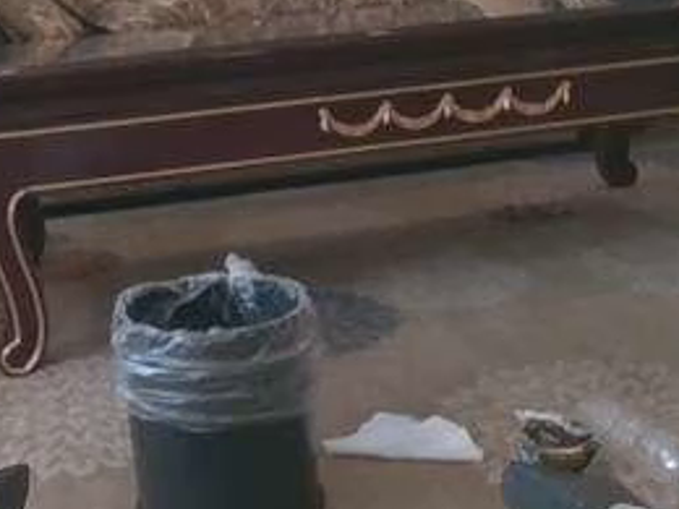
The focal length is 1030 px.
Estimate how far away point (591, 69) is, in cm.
178.2
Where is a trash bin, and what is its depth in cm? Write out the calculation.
Pixel: (215, 351)
Endpoints: (129, 410), (309, 402)
Apparent size = sqrt((309 - 129)**2 + (410 - 402)**2) = 180 px
Physical size ~ 19.6 cm
Distance from the camera = focal length * physical size / apparent size = 1030 * 19.6 / 180 = 112.2 cm
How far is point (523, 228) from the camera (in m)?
2.335
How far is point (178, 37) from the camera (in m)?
1.944
